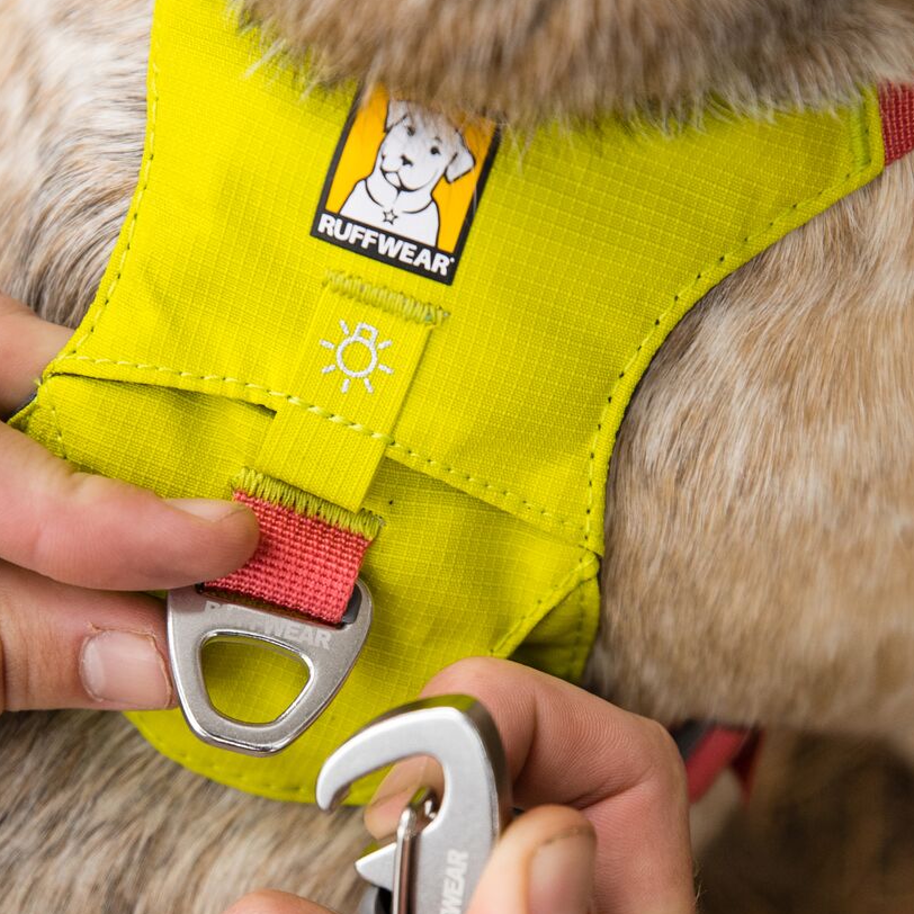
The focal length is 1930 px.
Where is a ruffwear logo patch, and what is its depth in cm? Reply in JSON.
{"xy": [404, 184], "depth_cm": 39.2}
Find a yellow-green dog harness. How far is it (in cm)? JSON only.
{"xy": [437, 333], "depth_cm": 39.1}
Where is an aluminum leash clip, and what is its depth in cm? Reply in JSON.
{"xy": [419, 858], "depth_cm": 37.9}
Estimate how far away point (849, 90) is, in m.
0.392
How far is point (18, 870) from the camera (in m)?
0.456
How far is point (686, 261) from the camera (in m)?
0.395
